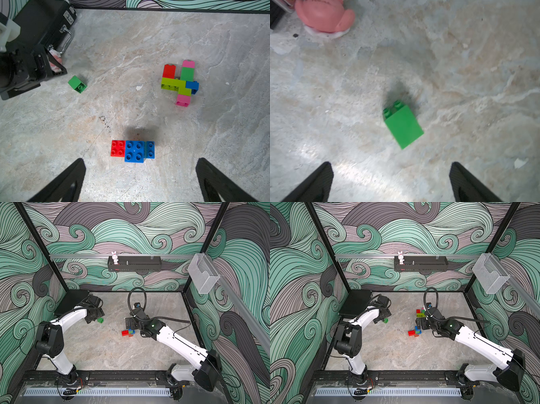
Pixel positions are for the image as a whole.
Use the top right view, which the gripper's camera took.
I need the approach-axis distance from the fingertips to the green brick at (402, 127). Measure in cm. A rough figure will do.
Close to 6 cm.
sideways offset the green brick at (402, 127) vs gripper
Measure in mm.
13 mm right to line up with the green brick at (402, 127).
